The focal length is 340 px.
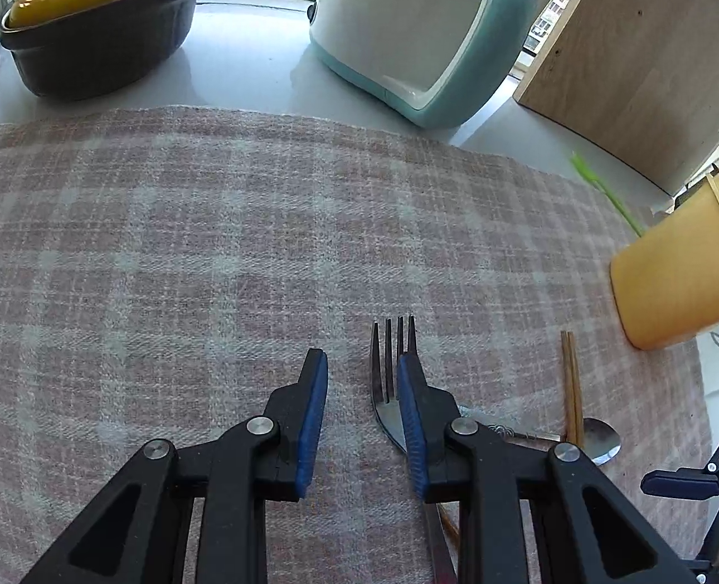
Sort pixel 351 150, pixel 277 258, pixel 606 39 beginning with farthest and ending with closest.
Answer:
pixel 606 39
pixel 351 150
pixel 277 258

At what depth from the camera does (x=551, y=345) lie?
0.640ft

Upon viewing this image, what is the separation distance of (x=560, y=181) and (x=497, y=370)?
218 mm

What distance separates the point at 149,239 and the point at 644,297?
342mm

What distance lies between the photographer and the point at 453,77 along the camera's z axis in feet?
0.530

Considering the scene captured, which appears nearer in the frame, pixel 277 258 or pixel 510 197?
pixel 277 258

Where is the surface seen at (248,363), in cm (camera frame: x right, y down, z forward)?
(-4.6, 3.0, 13.6)

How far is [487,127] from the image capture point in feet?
0.900

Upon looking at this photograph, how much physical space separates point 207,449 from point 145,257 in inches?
4.09

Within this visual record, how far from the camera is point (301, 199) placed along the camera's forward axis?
0.572ft

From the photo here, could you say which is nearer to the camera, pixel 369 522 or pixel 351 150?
pixel 369 522

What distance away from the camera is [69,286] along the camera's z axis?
0.384 ft

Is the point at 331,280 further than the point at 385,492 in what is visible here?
Yes

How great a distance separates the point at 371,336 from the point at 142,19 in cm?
23.0

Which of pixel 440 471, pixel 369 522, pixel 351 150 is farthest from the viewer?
pixel 351 150

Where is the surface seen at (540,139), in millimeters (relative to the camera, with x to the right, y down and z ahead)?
(197, -164, 309)

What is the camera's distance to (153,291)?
0.132 metres

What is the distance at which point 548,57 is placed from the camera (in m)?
0.270

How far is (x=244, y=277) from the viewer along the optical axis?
0.149 m

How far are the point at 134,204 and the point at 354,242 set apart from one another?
0.385 ft

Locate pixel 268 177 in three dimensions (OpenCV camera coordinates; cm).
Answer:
(-4.9, -6.1, 17.3)

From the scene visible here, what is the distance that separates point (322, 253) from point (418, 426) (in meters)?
0.106

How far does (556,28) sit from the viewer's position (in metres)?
0.243
